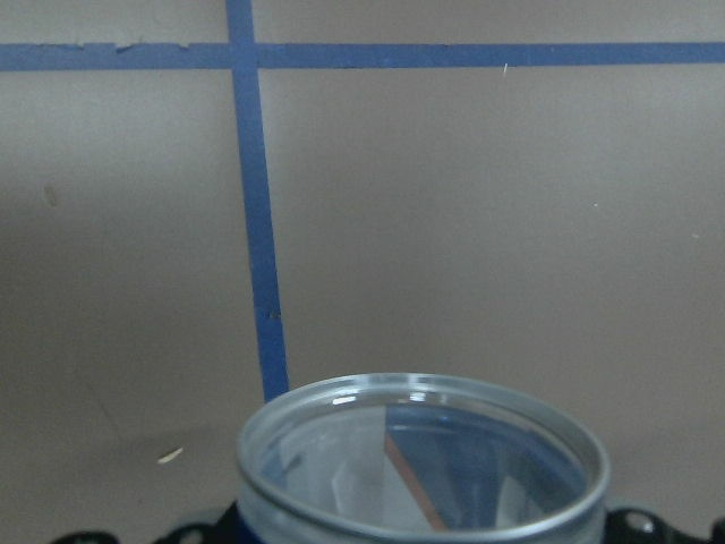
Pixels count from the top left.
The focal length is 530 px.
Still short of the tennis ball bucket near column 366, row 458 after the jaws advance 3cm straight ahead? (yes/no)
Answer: yes
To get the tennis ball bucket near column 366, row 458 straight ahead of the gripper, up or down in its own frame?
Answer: It's down in the gripper's frame.
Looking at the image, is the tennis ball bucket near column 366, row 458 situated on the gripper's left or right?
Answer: I'm going with left.
